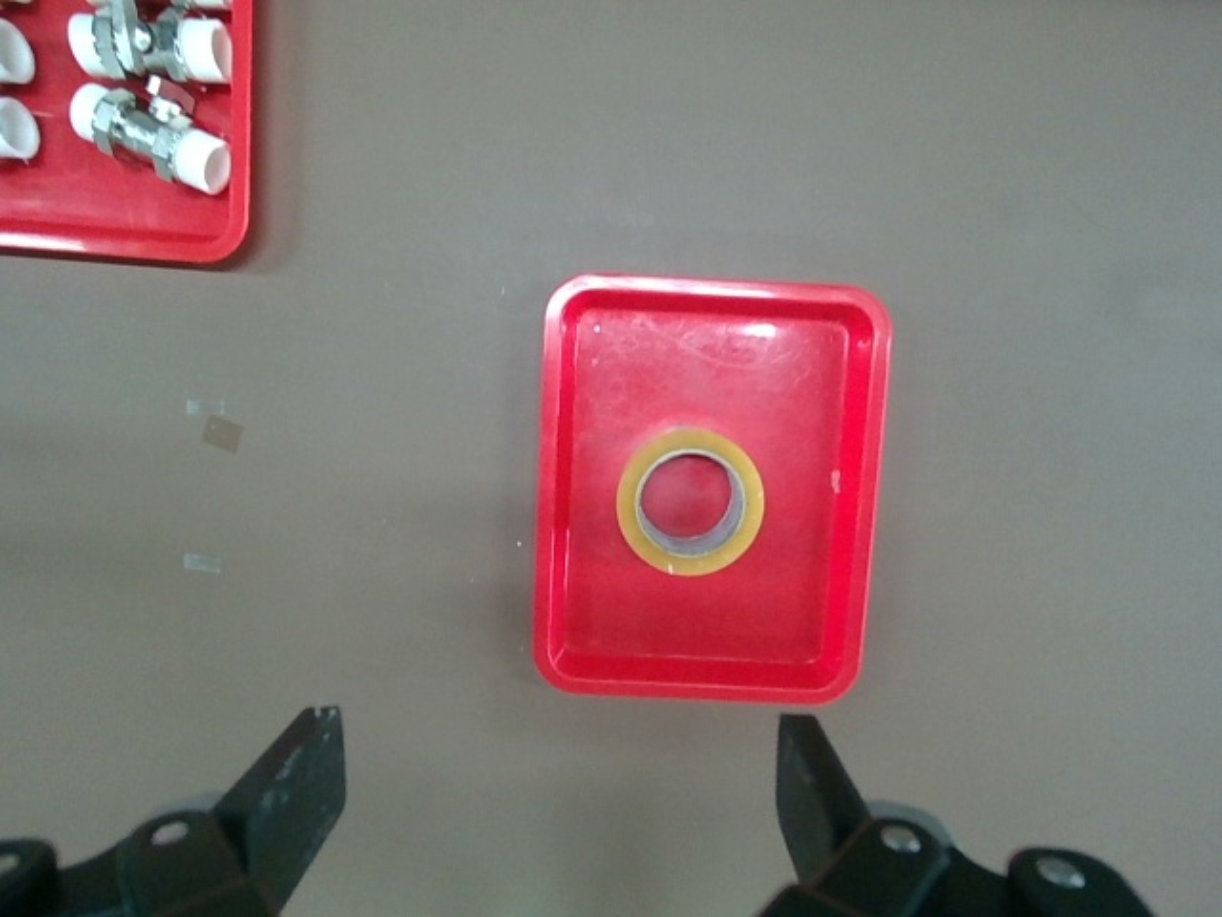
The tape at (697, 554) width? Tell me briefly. The tape at (697, 554) measures 11.0 cm across.
